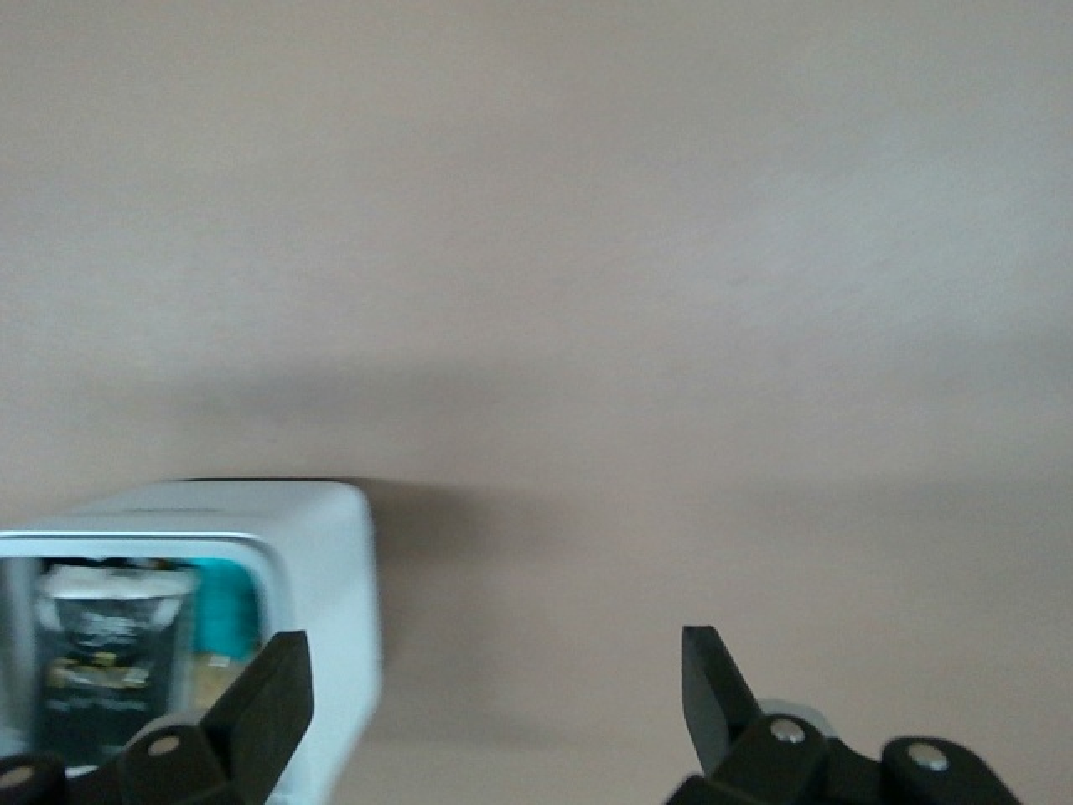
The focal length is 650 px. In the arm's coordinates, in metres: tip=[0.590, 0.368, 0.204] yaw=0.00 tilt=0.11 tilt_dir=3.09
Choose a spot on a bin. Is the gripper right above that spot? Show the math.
Bin: at (327, 579)
Where the gripper would land: (558, 472)
Gap right in the image ≈ -0.105 m
Gap up in the image ≈ -0.038 m
Image right, in the arm's axes = (cos(yaw), sin(yaw)) = (cos(0.00), sin(0.00)) = (1.000, 0.000)
Image up, in the arm's axes = (-sin(yaw), cos(yaw)) = (0.000, 1.000)
Move = gap right * image right + gap up * image up = -0.105 * (1.000, 0.000) + (-0.038) * (0.000, 1.000) = (-0.105, -0.038) m
New position = tip + move = (0.590, 0.368) + (-0.105, -0.038) = (0.485, 0.330) m
Distance to move = sqrt((-0.105)^2 + (-0.038)^2) = 0.112 m
Lined up (within 0.02 m)? 0.112 >= 0.02, so no
